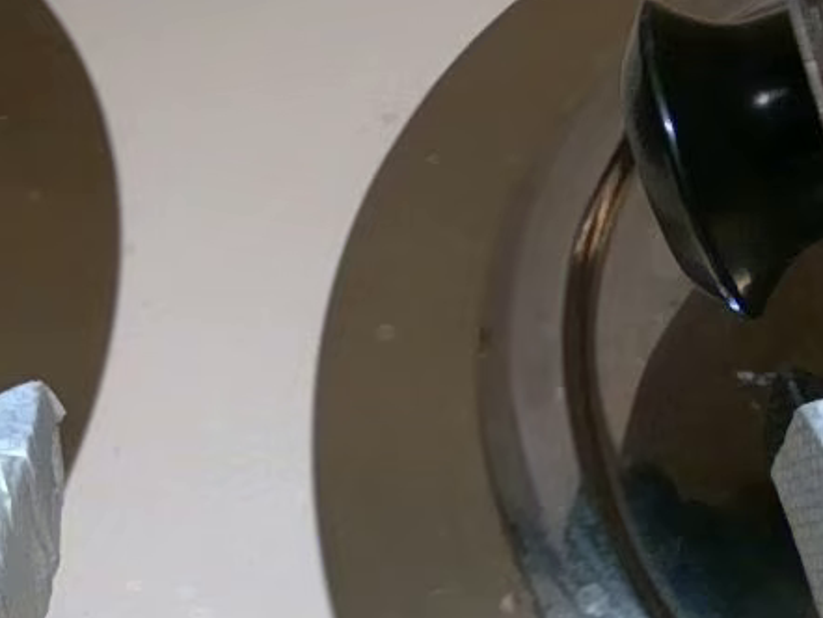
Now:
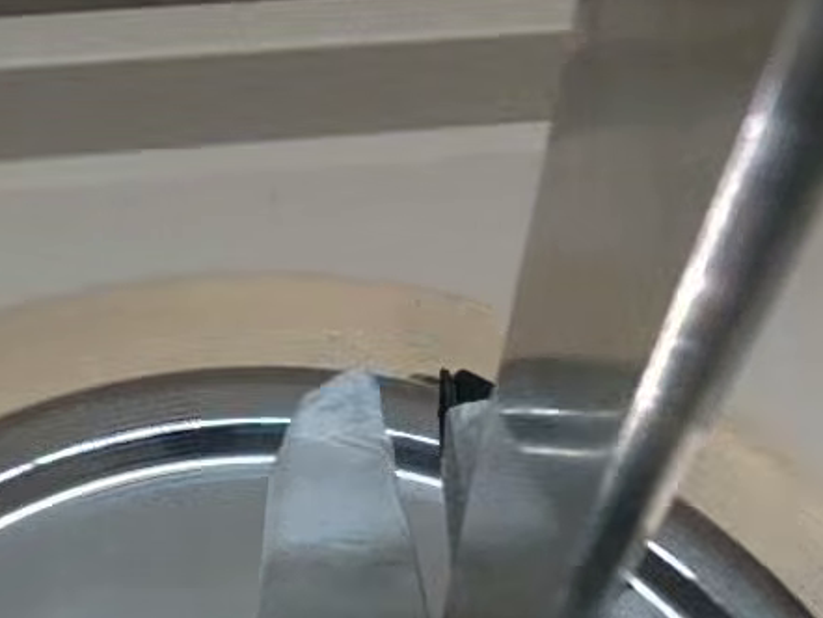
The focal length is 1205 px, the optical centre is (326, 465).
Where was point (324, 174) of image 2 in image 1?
out of view
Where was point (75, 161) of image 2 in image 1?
out of view
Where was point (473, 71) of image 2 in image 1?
out of view
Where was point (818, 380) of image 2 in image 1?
out of view
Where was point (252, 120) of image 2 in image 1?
out of view
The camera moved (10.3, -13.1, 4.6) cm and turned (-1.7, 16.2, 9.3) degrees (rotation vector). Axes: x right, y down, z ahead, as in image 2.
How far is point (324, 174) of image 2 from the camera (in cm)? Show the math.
Same point in image 1: out of view, so can't triangulate
Estimated depth ≈ 27.3 cm
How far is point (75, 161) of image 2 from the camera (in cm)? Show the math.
Same point in image 1: out of view, so can't triangulate
Estimated depth ≈ 26.7 cm
